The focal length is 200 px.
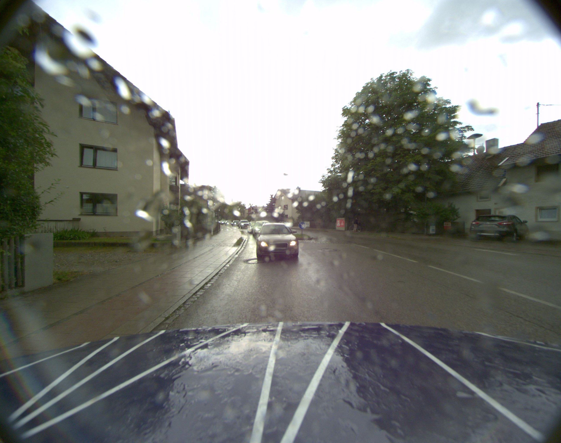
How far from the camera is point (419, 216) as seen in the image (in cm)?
1521

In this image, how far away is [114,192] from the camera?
1256 cm

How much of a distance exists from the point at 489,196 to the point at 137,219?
25.9 meters

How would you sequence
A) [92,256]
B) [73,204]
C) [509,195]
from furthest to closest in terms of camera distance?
[509,195] → [73,204] → [92,256]

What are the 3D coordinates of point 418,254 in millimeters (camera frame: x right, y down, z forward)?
(6010, 1342, 8653)

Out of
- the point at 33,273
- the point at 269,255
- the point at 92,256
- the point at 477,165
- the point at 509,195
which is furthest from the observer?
the point at 477,165

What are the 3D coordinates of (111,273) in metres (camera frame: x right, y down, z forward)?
(-5.18, 1.51, 6.00)

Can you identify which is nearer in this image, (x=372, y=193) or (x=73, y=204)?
(x=73, y=204)

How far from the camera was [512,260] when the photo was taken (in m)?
7.10

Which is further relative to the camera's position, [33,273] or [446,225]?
[446,225]

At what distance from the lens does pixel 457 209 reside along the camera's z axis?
15943mm

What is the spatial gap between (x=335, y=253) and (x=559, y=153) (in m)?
15.5

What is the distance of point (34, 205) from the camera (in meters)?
4.14

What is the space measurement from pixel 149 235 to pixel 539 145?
91.6ft

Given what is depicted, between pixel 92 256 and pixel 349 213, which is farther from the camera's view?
pixel 349 213

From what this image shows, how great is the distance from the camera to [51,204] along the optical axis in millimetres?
4210

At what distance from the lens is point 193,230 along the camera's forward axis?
12.9 metres

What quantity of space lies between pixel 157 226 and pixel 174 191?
381 cm

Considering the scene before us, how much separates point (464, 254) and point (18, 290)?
13596mm

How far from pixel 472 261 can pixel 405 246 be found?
371 centimetres

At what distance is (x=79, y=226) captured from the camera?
39.0ft

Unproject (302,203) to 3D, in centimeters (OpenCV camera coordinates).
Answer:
(380, -377, 3609)

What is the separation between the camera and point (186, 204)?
19.4m
